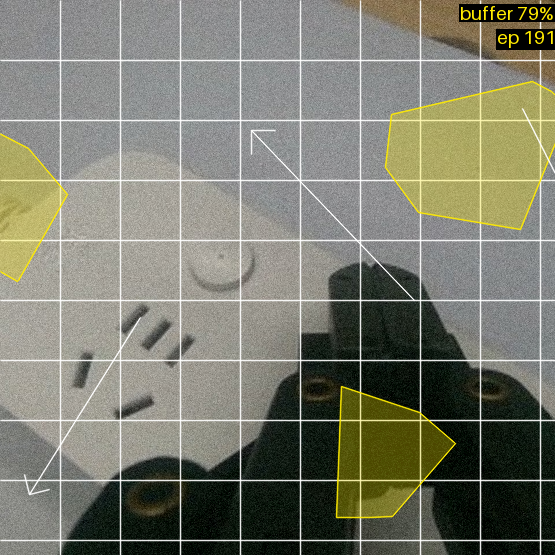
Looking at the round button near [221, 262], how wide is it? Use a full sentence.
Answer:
The estimated width of the round button near [221, 262] is 14 millimeters.
